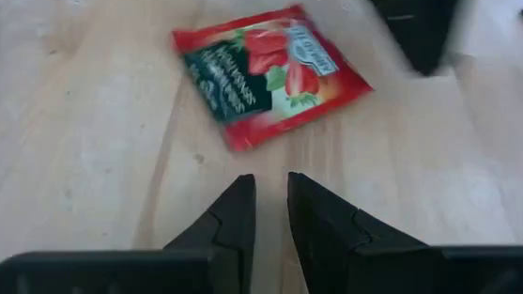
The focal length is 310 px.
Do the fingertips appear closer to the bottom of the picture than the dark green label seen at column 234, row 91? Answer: Yep.
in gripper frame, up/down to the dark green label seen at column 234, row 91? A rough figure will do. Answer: 1 in up.
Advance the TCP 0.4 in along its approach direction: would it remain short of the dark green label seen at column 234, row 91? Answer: Yep.
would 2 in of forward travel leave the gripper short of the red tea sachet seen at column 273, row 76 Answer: Nope.
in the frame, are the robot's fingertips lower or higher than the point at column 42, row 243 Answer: Higher.
